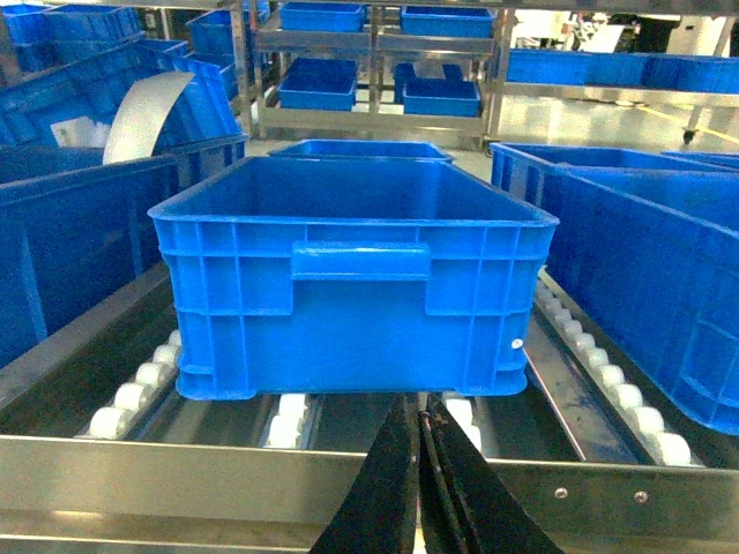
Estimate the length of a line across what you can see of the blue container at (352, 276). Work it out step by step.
Actual size: about 28.5 cm
Edge pixels: (172, 279), (536, 274)
Size in the image = sqrt((536 - 172)^2 + (279 - 274)^2) = 364 px
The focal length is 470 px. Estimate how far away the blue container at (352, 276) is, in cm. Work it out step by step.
Distance from the camera = focal length * actual size / size in the image = 470 * 28.5 / 364 = 36.8 cm
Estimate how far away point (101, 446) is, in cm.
31.8
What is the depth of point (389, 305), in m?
0.373
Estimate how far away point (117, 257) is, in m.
0.579
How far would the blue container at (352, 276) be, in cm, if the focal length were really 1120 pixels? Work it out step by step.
Distance from the camera = focal length * actual size / size in the image = 1120 * 28.5 / 364 = 87.7 cm
